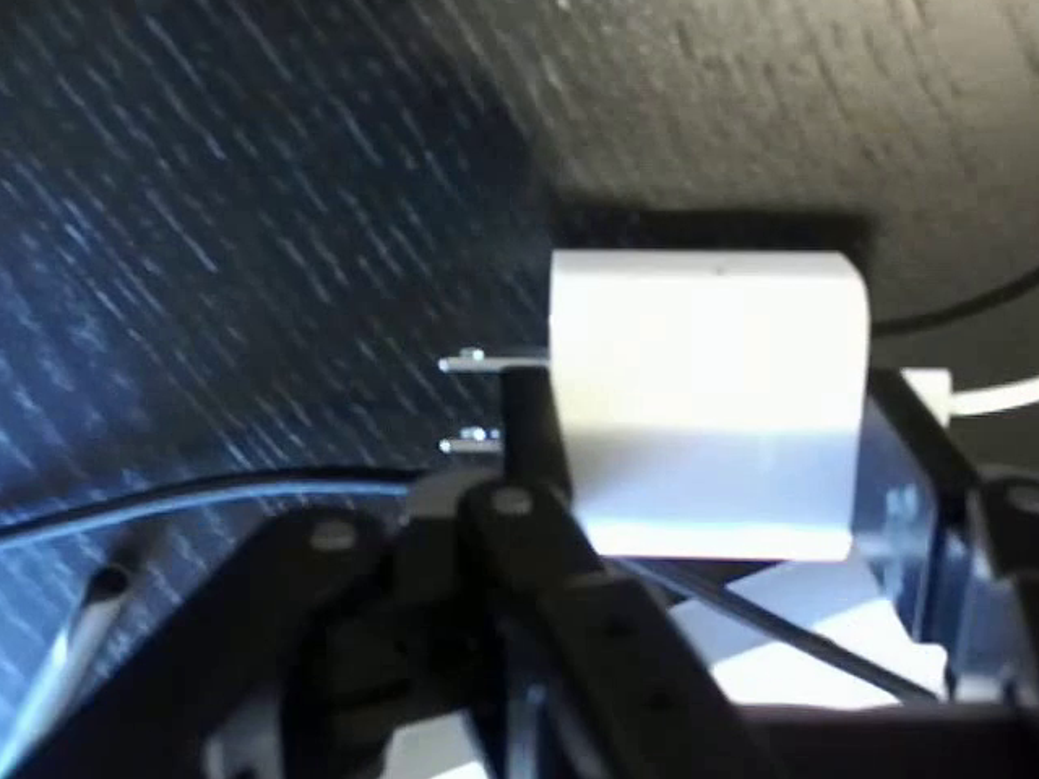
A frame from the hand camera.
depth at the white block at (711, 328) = 15.8 cm
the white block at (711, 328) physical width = 4.1 cm
